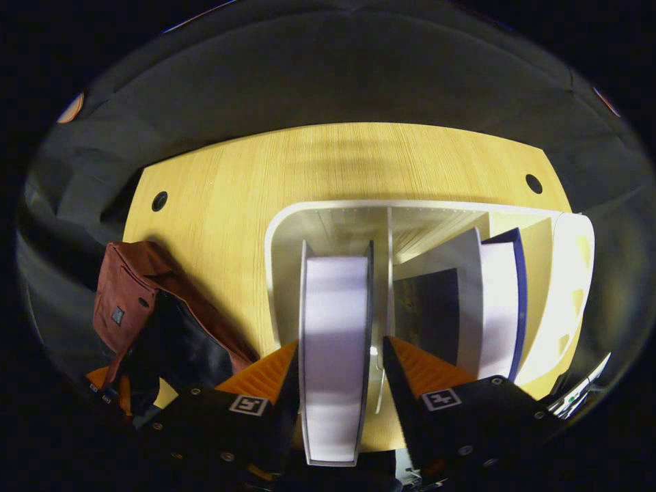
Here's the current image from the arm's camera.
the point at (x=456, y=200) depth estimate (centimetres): 31.9
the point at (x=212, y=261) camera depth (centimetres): 34.5
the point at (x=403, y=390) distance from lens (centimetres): 7.9
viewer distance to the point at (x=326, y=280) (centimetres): 13.2
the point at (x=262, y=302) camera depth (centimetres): 32.1
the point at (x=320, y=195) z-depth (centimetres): 34.7
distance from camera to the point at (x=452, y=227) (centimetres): 16.9
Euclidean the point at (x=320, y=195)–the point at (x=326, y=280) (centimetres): 24.4
